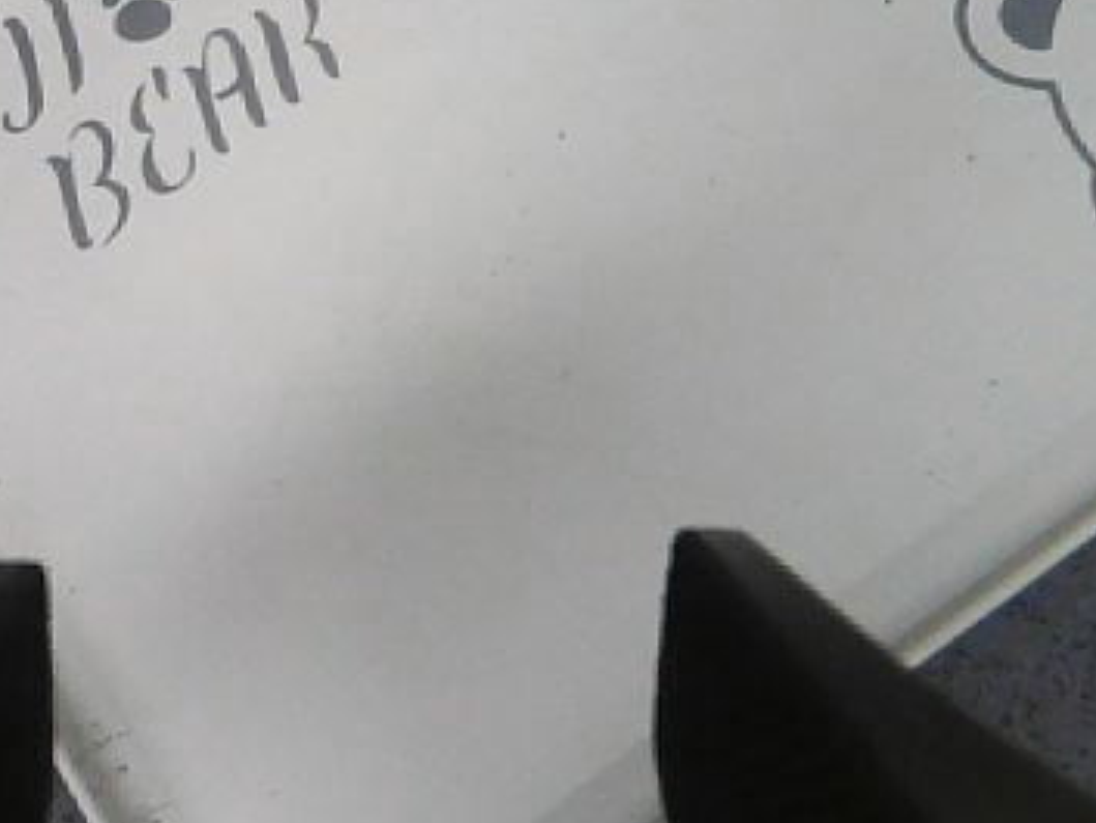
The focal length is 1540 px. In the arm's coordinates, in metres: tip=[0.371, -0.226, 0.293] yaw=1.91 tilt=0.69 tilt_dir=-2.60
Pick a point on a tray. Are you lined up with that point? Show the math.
Tray: pixel (631, 206)
Going straight down, the gripper lands at: (485, 695)
Offset right in the picture ≈ 0.034 m
Offset up in the picture ≈ 0.107 m
Picture right, in the arm's axes = (cos(yaw), sin(yaw)) = (cos(1.91), sin(1.91)) = (-0.333, 0.943)
Picture up, in the arm's axes = (-sin(yaw), cos(yaw)) = (-0.943, -0.333)
Move = offset right · picture right + offset up · picture up = 0.034 · (-0.333, 0.943) + 0.107 · (-0.943, -0.333) = (-0.112, -0.004) m
Target = tip + move = (0.371, -0.226) + (-0.112, -0.004) = (0.259, -0.230) m
Distance to move = √((-0.112)² + (-0.004)²) = 0.112 m
Lined up (within 0.02 m)? 0.112 ≥ 0.02, so no
